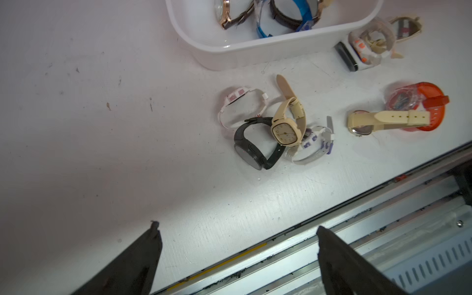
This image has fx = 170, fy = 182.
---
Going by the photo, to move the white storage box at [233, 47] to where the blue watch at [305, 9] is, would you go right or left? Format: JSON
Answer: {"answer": "right"}
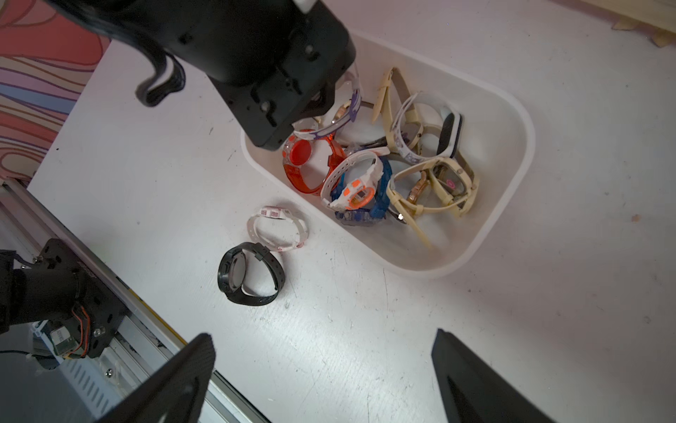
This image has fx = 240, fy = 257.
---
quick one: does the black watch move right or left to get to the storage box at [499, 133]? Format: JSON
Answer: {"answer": "right"}
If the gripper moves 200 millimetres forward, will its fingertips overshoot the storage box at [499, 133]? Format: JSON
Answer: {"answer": true}
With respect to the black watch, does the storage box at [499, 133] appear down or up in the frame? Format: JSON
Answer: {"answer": "up"}
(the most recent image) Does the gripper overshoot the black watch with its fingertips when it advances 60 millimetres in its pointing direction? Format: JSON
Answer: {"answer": false}
